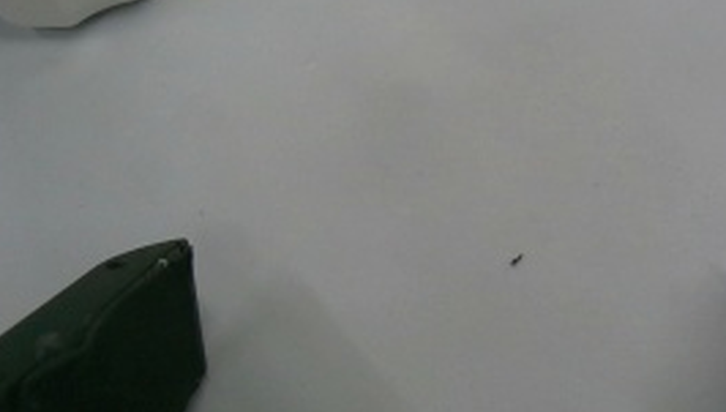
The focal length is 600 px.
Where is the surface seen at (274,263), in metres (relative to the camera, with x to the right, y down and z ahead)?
(-0.015, 0.010, 0.107)

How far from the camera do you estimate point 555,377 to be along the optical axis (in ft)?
0.299

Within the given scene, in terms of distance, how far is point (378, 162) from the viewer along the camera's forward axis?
0.374ft

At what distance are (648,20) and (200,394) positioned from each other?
0.378ft

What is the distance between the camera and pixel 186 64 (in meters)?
0.131

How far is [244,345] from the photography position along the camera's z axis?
100mm

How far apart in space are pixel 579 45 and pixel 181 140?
0.275ft

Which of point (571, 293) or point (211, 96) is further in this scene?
point (211, 96)

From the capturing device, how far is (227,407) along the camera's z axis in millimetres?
96

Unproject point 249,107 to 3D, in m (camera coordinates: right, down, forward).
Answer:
(-0.022, -0.020, 0.123)

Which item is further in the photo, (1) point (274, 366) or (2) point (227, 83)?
(2) point (227, 83)

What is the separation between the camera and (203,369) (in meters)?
0.098

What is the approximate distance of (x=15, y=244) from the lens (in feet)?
0.377

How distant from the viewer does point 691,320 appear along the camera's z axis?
0.092m

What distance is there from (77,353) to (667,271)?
3.46 inches

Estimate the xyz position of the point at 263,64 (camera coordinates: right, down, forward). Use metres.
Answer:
(-0.020, -0.030, 0.128)

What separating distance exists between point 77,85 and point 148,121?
0.019 meters

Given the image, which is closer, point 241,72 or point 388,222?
point 388,222

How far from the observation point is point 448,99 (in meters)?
0.119
